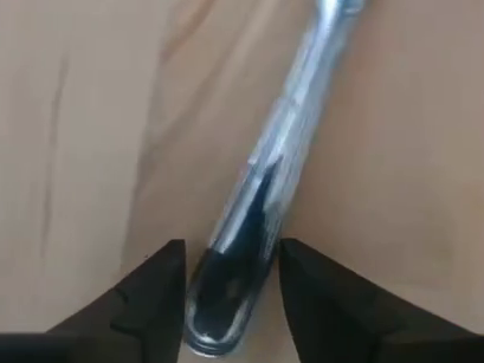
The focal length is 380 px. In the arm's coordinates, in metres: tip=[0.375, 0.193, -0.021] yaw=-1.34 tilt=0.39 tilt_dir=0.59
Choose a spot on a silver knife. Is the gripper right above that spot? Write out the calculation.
Silver knife: pixel (266, 199)
Spot straight below the gripper: (238, 254)
Error right in the picture ≈ 0.008 m
Error up in the picture ≈ 0.016 m
Picture right, in the arm's axes = (cos(yaw), sin(yaw)) = (cos(-1.34), sin(-1.34)) = (0.229, -0.973)
Picture up, in the arm's axes = (-sin(yaw), cos(yaw)) = (0.973, 0.229)
Move = error right × picture right + error up × picture up = 0.008 × (0.229, -0.973) + 0.016 × (0.973, 0.229) = (0.017, -0.004) m
New position = tip + move = (0.375, 0.193) + (0.017, -0.004) = (0.392, 0.189) m
Length of the move = √(0.017² + (-0.004)²) = 0.017 m
Lined up (within 0.02 m)? 0.017 < 0.02, so yes
